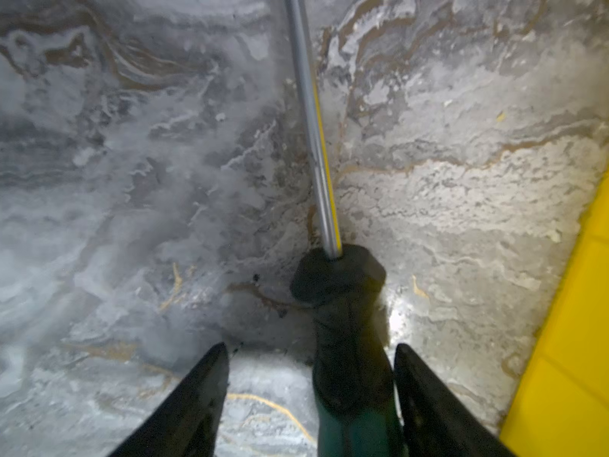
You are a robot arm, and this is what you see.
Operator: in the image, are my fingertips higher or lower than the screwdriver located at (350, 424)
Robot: Higher.
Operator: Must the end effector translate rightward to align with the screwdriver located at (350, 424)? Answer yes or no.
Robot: Yes.
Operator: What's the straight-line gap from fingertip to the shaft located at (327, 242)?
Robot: 4.5 cm.
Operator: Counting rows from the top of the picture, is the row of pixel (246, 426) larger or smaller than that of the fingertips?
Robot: Larger.
